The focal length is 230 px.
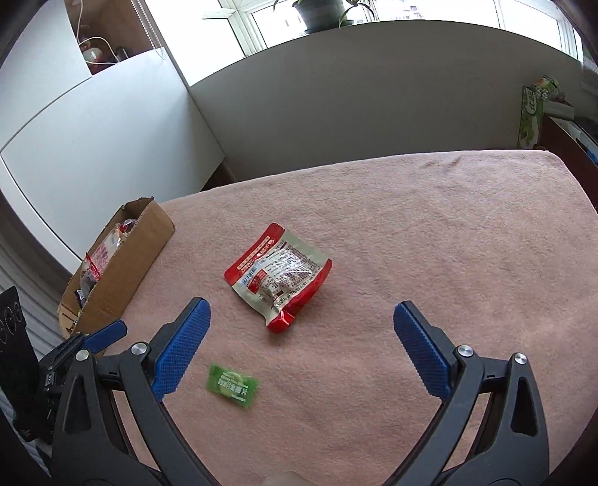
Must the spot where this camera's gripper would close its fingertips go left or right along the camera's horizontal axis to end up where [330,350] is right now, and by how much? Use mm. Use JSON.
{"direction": "right", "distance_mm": 20}

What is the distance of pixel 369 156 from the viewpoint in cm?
70.4

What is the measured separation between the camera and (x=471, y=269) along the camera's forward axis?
0.454 ft

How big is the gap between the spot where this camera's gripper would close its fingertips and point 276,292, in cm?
4.9

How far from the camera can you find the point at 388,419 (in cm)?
9.6

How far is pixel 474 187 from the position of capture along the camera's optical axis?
18.3cm

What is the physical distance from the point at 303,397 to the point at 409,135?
728 mm

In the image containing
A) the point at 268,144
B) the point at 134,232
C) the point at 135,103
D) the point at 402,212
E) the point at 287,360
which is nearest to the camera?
the point at 287,360

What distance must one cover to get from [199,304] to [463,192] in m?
0.241

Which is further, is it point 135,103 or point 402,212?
point 135,103

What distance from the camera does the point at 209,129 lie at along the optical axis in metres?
0.728

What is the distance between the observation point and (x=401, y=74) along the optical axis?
47.7 cm

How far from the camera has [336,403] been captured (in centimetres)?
11.4

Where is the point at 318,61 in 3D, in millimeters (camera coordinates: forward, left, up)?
(504, -52, 484)

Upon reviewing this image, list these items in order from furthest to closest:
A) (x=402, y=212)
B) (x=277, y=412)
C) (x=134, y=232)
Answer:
1. (x=134, y=232)
2. (x=402, y=212)
3. (x=277, y=412)

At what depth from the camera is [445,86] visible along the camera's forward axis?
45.7 centimetres

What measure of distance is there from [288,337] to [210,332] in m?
0.076

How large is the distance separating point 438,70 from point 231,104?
650mm

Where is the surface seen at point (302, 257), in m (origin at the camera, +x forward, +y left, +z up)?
(0.198, -0.002, -0.018)

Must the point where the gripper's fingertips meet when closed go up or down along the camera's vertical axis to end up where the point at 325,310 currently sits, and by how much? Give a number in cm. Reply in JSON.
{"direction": "down", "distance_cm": 1.9}

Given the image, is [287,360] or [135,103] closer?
[287,360]

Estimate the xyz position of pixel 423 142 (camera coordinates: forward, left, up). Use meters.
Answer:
(0.614, -0.393, 0.298)

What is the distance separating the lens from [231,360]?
6.20 inches

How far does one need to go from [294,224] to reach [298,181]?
75mm

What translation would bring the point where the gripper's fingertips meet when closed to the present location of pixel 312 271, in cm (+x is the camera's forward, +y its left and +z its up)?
(5.4, -0.9, 0.8)

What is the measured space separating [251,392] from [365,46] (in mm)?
720
